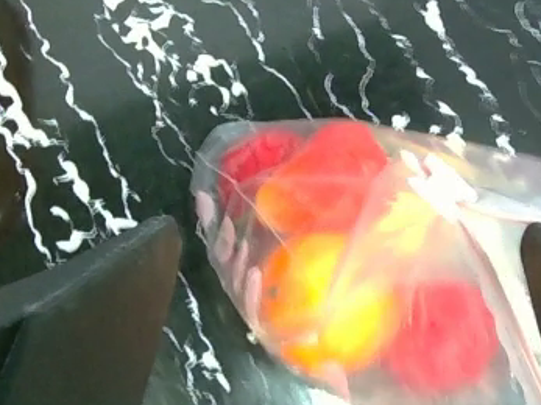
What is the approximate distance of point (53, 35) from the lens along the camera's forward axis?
0.443m

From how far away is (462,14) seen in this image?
0.487 m

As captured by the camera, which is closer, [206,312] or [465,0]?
[206,312]

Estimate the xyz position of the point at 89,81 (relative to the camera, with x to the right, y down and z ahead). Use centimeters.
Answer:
(-12.5, -8.5, 44.0)

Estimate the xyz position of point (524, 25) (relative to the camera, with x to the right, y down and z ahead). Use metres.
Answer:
(0.219, -0.153, 0.492)

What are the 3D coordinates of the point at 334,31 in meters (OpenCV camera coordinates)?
(0.050, -0.135, 0.469)

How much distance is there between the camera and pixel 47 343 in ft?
0.310

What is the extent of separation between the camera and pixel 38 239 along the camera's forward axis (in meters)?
0.416

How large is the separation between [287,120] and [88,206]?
0.487 feet

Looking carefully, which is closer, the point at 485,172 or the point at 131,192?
the point at 131,192

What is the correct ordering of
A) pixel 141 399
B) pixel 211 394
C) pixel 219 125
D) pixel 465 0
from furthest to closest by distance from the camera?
1. pixel 465 0
2. pixel 219 125
3. pixel 211 394
4. pixel 141 399

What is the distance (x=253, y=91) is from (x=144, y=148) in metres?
0.088

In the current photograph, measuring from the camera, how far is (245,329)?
42.0 cm

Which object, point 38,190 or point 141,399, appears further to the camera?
point 38,190

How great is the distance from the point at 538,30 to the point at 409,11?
11.9cm

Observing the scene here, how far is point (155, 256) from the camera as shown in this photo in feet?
0.456

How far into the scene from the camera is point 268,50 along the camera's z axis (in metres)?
0.460

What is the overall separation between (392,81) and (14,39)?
273 mm

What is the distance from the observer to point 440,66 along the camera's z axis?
475 millimetres

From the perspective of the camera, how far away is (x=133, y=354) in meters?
0.129

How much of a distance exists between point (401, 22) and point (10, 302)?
439 mm

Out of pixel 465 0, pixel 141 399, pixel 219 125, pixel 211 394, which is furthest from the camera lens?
pixel 465 0

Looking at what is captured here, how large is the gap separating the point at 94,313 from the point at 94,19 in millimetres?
384
